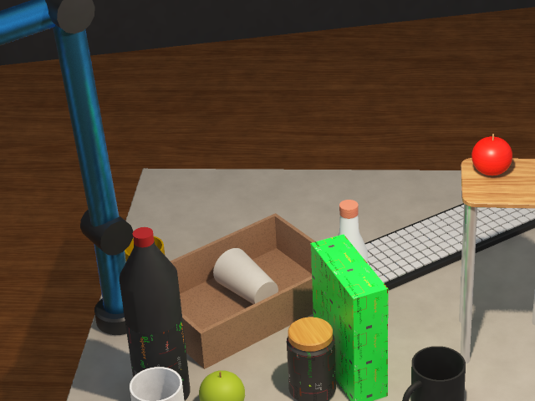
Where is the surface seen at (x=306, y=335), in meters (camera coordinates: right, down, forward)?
(0.060, 0.207, 1.904)

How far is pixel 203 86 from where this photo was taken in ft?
13.625

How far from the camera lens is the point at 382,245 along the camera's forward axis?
2.275 m

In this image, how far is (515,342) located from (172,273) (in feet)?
1.966

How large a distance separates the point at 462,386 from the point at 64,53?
78.3cm

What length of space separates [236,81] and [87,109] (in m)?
2.301

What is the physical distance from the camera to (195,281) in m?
2.215

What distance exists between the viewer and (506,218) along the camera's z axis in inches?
91.62

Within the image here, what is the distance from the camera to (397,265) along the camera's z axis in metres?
2.226

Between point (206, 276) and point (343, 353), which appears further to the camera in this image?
point (206, 276)

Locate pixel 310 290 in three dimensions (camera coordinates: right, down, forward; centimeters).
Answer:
(7.3, 15.3, 211.4)

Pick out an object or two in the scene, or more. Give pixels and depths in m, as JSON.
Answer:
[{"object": "bottle", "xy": [153, 309], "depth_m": 1.849}, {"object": "box", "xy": [352, 316], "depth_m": 1.850}]

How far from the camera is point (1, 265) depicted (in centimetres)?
335.0

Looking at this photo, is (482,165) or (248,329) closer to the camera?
(482,165)

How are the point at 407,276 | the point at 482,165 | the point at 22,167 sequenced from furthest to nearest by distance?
the point at 22,167 > the point at 407,276 > the point at 482,165

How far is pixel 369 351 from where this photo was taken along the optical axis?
189.5cm

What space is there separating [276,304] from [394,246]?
1.000ft

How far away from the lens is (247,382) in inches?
78.94
